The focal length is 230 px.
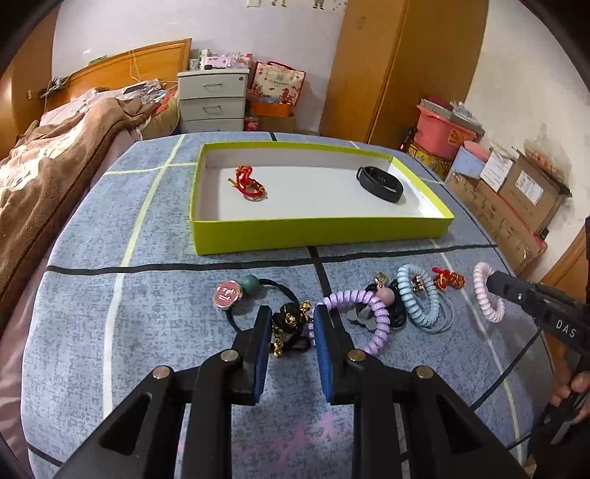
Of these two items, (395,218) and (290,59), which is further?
(290,59)

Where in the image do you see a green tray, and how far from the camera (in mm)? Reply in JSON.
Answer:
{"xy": [317, 230], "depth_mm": 175}

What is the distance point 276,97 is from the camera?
4.215ft

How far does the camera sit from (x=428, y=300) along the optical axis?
17.3 centimetres

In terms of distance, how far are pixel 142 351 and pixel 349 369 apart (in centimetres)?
11.9

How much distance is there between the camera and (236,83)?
94.1 cm

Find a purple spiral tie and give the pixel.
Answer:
(369,317)

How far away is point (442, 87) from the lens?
73.2 centimetres

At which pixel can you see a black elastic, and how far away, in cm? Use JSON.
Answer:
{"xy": [236, 291], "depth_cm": 13.9}

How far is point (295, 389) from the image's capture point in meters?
0.113

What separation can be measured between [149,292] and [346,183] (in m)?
0.247

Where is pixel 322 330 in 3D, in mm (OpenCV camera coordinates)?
(13, 33, 93)

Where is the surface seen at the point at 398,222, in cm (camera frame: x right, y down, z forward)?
(9.9, -2.9, 19.1)

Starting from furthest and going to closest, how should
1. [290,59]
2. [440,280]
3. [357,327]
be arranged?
[290,59] > [440,280] > [357,327]

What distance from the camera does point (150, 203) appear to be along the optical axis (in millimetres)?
196

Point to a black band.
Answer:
[380,182]

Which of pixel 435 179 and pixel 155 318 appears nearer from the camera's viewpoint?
pixel 155 318

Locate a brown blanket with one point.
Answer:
[55,166]

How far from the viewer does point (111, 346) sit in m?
0.102

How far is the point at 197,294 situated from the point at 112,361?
0.078 m

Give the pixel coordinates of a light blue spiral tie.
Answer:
(417, 299)

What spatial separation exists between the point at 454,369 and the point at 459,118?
3.622 ft

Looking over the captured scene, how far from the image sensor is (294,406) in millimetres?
106
